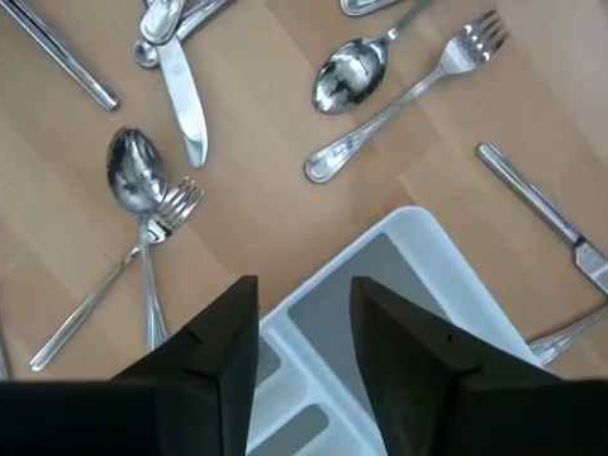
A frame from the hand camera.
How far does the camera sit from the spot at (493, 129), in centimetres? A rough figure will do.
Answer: Roughly 33 centimetres.
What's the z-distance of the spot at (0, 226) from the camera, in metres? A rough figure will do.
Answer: The depth is 0.26 metres.
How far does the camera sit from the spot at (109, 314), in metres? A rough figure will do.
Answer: 0.28 metres or so.
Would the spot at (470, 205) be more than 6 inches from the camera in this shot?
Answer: Yep
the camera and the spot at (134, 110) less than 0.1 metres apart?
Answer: Nope
